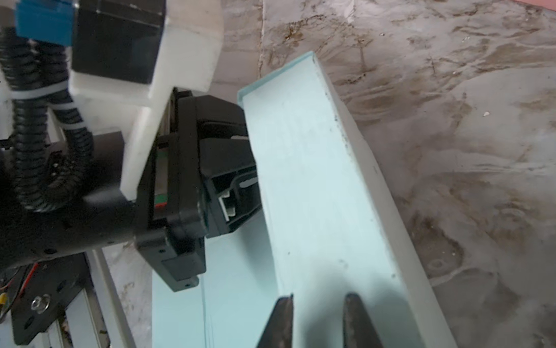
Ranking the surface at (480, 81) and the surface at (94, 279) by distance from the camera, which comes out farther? the surface at (94, 279)
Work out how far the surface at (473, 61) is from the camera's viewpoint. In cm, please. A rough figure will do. 21 centimetres
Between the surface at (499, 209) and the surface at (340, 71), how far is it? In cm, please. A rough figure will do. 15 centimetres
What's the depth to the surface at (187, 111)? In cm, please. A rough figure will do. 18 centimetres
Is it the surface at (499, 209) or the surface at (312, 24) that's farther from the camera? the surface at (312, 24)
